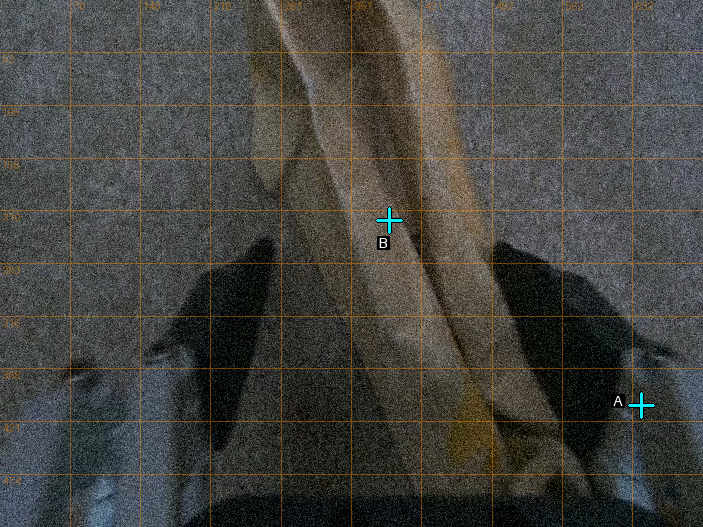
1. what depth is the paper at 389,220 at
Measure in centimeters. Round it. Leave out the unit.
11
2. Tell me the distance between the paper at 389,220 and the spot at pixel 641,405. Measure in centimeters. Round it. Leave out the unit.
7
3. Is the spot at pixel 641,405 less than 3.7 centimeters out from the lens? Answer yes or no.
No
